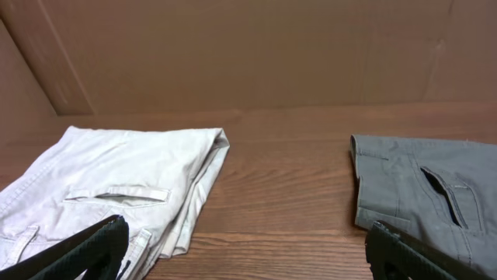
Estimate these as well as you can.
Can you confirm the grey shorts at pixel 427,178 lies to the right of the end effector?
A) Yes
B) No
A)
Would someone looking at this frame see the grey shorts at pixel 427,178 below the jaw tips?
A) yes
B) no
B)
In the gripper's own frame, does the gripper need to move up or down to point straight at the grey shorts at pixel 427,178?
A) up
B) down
B)
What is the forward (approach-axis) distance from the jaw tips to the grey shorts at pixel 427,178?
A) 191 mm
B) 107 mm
A)
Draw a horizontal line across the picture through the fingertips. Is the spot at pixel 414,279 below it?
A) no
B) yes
B)
